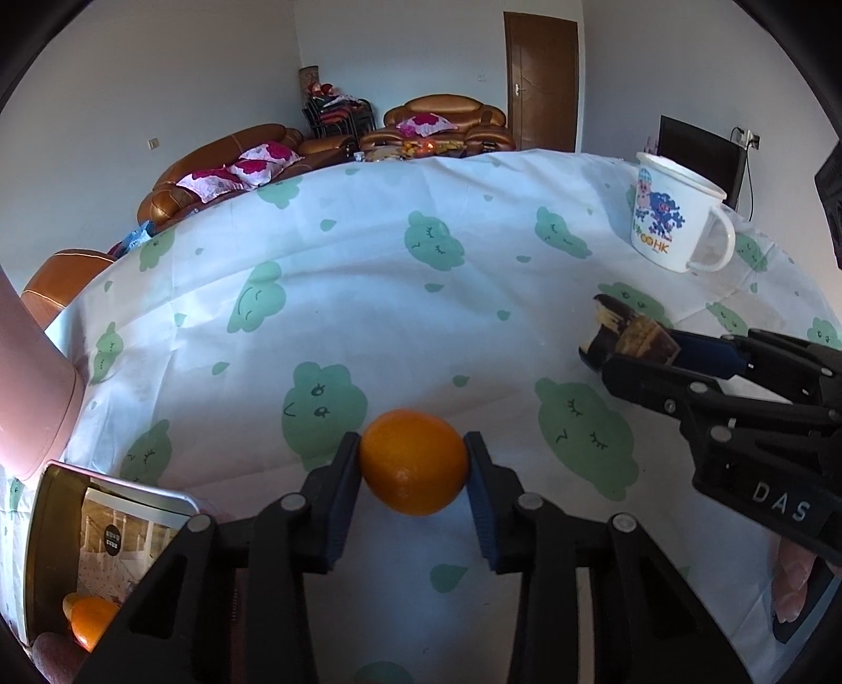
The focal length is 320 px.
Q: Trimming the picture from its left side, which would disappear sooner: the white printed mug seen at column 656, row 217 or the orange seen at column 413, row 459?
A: The orange
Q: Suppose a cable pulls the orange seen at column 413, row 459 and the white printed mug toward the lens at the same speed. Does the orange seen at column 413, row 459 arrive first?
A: Yes
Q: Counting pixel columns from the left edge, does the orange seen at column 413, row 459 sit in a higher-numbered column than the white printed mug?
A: No
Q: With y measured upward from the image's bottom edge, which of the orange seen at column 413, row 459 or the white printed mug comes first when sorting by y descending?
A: The white printed mug
